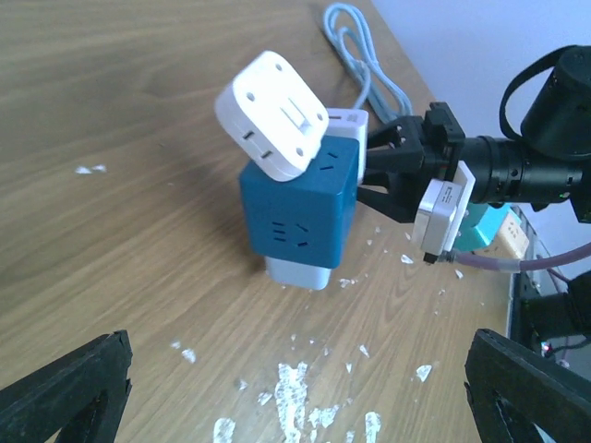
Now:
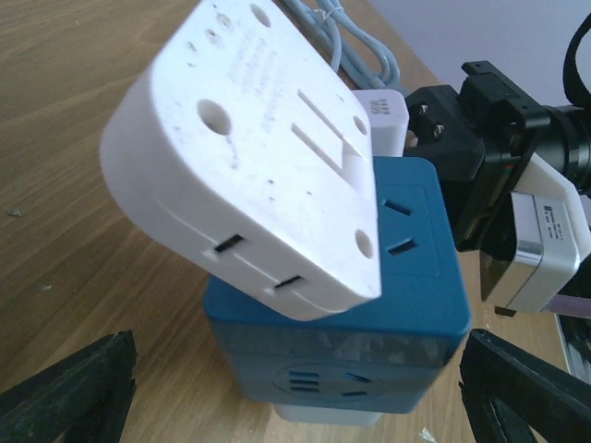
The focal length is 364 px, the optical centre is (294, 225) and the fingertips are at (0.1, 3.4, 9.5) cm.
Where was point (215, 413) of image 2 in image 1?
[238, 274]
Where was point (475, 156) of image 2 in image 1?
[417, 156]
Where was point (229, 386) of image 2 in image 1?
[248, 264]
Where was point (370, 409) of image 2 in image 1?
[313, 262]
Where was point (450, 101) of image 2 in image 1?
[416, 125]
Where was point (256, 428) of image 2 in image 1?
[257, 292]
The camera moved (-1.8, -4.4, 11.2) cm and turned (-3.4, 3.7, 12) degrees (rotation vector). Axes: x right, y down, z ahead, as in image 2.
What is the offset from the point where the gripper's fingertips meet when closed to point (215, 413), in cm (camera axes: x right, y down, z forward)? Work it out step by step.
In image 1: (238, 274)
Lens distortion: small
With the camera's turn undone = (238, 274) rotated by (3.4, -3.7, -12) degrees = (224, 266)
Parallax in y = 266 − 413 = -147 px
Pixels from centre = 266 − 225 = 41 px
Depth = (focal length × move down − pixels from centre × move ahead) / parallax = (364 × (-4.4) − 41 × 11.2) / (-147) = (-1601.6 − 459.2) / (-147) = -2060.8 / (-147) = 14.0 cm
Right of the camera = (x − centre x) × depth / focal length = (215 − 294) × 14.0 / 364 = -3.0 cm
Down from the camera = (y − centre y) × depth / focal length = (413 − 225) × 14.0 / 364 = 7.2 cm
Offset = (right, down, depth) − fingertips = (-3.0, 7.2, 14.0) − (0.1, 3.4, 9.5) = (-3.1, 3.8, 4.5) cm
Would the fingertips close on that exact spot? no
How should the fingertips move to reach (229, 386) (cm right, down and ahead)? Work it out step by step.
In image 1: (248, 264)
Lens distortion: small
With the camera's turn undone = (248, 264) rotated by (3.4, -3.7, -12) degrees = (231, 254)
Parallax in y = 254 − 386 = -132 px
Pixels from centre = 254 − 225 = 29 px
Depth = (focal length × move down − pixels from centre × move ahead) / parallax = (364 × (-4.4) − 29 × 11.2) / (-132) = (-1601.6 − 324.8) / (-132) = -1926.4 / (-132) = 14.6 cm
Right of the camera = (x − centre x) × depth / focal length = (229 − 294) × 14.6 / 364 = -2.6 cm
Down from the camera = (y − centre y) × depth / focal length = (386 − 225) × 14.6 / 364 = 6.5 cm
Offset = (right, down, depth) − fingertips = (-2.6, 6.5, 14.6) − (0.1, 3.4, 9.5) = (-2.7, 3.1, 5.1) cm
Would the fingertips close on that exact spot? no
